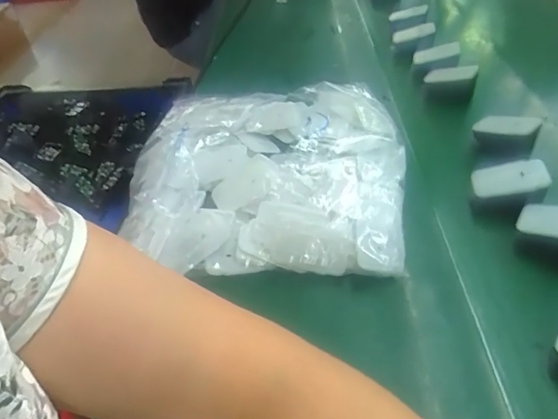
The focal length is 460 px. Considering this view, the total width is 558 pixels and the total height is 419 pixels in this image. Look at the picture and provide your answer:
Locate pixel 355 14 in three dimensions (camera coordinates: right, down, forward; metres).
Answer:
(0.140, -0.356, 0.831)

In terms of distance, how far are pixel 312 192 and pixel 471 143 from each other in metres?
0.230

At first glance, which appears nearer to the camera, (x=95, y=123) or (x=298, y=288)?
(x=298, y=288)

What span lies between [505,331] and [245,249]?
0.228 meters

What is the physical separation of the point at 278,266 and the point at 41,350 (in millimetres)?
252

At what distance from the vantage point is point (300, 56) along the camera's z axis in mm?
1005

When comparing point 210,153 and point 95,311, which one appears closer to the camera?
point 95,311

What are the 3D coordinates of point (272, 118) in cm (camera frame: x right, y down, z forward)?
(-0.8, -11.5, 57.8)

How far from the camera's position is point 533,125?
504mm

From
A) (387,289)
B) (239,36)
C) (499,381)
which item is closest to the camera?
(499,381)

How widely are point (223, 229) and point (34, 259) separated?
0.257 meters

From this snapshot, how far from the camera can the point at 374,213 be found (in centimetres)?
41.8

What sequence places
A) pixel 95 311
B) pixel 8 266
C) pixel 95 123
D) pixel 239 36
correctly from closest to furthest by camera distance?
1. pixel 8 266
2. pixel 95 311
3. pixel 95 123
4. pixel 239 36

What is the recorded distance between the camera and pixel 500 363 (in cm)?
34.6

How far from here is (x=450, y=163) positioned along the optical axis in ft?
1.671

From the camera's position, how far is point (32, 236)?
17.7 cm

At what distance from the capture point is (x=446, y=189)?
46.4 cm

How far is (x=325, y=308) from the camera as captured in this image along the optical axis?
1.293 feet

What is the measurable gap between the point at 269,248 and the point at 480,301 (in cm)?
18.6

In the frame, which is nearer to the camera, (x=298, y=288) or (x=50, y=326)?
(x=50, y=326)

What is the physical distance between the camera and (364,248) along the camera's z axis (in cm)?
39.7

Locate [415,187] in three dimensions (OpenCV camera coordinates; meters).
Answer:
(0.137, -0.022, 0.458)

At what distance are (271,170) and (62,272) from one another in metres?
0.315
